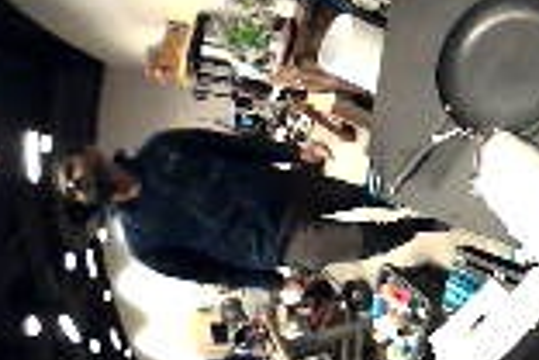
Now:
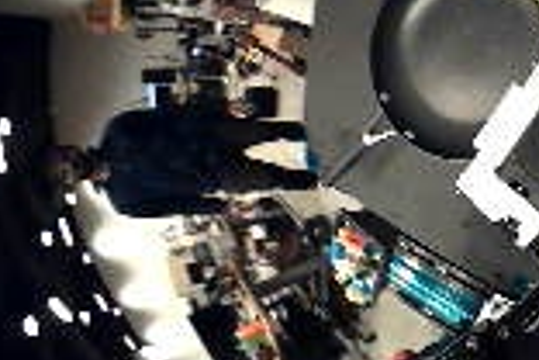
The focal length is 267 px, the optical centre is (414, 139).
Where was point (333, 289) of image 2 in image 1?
[368, 354]
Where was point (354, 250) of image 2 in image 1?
[397, 305]
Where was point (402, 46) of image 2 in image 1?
[459, 71]
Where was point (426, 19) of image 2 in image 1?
[482, 44]
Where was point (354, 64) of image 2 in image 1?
[418, 93]
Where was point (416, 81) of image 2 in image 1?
[472, 95]
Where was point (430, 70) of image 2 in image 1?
[482, 85]
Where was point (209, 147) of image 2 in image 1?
[262, 192]
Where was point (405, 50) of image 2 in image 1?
[462, 74]
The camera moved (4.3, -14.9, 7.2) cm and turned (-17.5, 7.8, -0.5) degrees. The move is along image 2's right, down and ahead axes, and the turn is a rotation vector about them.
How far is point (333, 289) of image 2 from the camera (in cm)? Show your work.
Same point in image 1: (368, 354)
Lens distortion: too large to triangulate
Depth by eye ≈ 213.7 cm
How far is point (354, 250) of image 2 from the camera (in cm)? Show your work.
Same point in image 1: (397, 305)
Lens distortion: too large to triangulate
Depth by eye ≈ 139.8 cm
